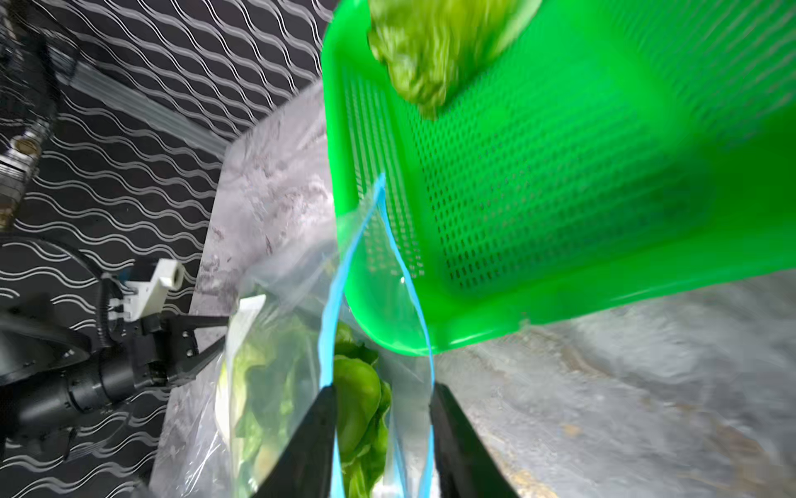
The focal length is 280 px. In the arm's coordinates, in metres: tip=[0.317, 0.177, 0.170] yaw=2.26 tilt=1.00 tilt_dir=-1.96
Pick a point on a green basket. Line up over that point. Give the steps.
Green basket: pixel (595, 184)
Where the gripper would land: (509, 382)
Offset right in the image ≈ 0.083 m
Offset up in the image ≈ 0.129 m
Image right, in the arm's axes = (cos(yaw), sin(yaw)) = (cos(2.26), sin(2.26)) = (-0.636, 0.772)
Image up, in the arm's axes = (-sin(yaw), cos(yaw)) = (-0.772, -0.636)
Move = offset right * image right + offset up * image up = 0.083 * (-0.636, 0.772) + 0.129 * (-0.772, -0.636) = (-0.152, -0.018) m
New position = tip + move = (0.317, 0.177) + (-0.152, -0.018) = (0.165, 0.159) m
Distance to move = sqrt((-0.152)^2 + (-0.018)^2) = 0.153 m
Already lined up (within 0.02 m)? 0.153 >= 0.02, so no
